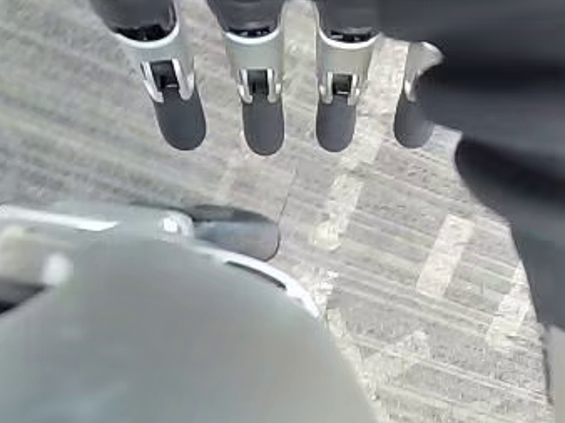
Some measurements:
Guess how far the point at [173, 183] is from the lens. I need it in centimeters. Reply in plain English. The point at [173, 183] appears at a camera distance of 64.1 centimeters.
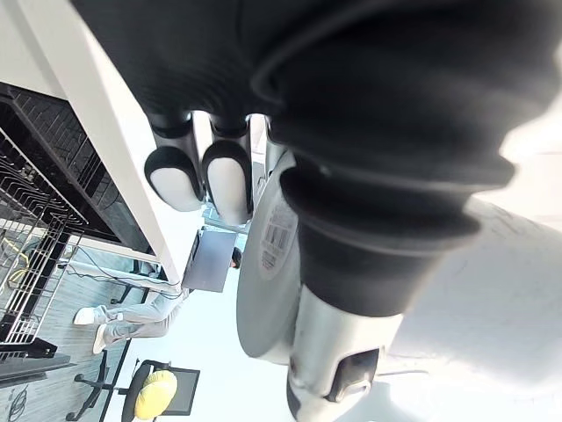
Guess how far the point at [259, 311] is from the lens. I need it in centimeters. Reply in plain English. The point at [259, 311] appears at a camera distance of 11.3 centimeters.
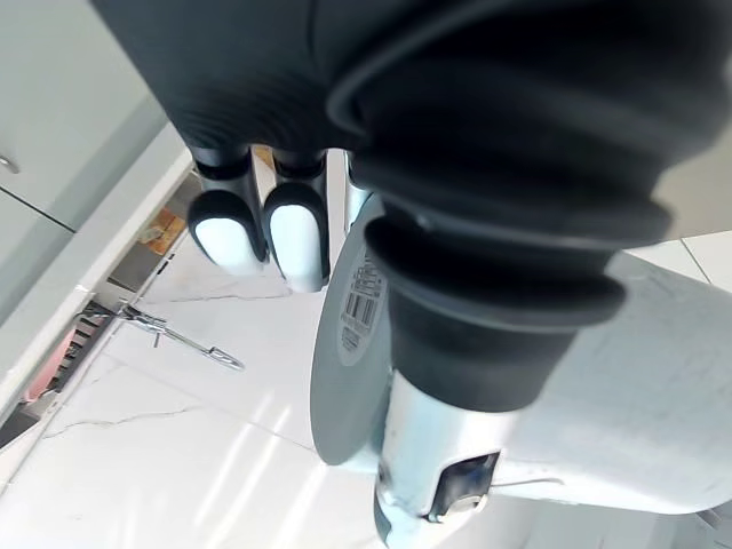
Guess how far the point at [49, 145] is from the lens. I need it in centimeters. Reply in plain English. The point at [49, 145] appears at a camera distance of 44.1 centimeters.
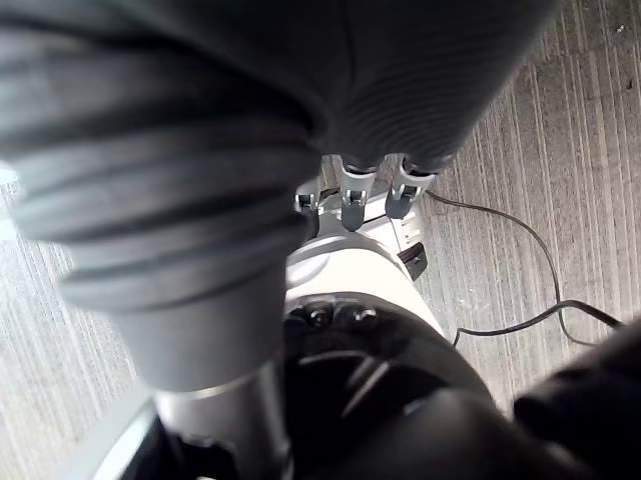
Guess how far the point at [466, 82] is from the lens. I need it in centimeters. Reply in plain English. The point at [466, 82] appears at a camera distance of 7.0 centimeters.
